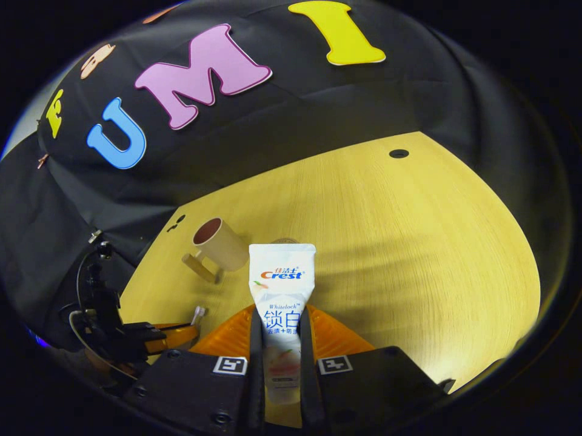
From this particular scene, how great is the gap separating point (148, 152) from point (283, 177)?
0.515 m

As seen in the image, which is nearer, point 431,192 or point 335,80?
point 431,192

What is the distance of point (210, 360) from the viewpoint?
2.31 inches

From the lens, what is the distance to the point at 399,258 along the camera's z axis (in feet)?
0.776

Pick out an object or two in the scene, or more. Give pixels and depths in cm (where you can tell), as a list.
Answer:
- toothpaste [282, 284]: 12.9 cm
- coaster [285, 240]
- cup [220, 242]: 33.0 cm

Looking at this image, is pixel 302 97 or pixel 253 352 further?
pixel 302 97

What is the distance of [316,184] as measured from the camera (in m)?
0.474

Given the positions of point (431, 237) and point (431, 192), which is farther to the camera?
point (431, 192)

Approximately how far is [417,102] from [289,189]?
1.654 ft

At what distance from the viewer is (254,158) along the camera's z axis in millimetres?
612

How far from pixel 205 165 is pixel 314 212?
46.3 cm

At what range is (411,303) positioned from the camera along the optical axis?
0.182 meters

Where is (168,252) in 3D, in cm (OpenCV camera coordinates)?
(-43.3, 13.8, 58.4)

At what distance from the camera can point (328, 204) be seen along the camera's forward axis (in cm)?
39.4

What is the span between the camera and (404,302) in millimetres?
187

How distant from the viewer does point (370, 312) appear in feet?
0.656

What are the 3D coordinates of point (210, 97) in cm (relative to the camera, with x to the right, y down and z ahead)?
(-21.6, -38.8, 41.2)

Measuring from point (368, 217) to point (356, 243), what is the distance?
6.3 cm
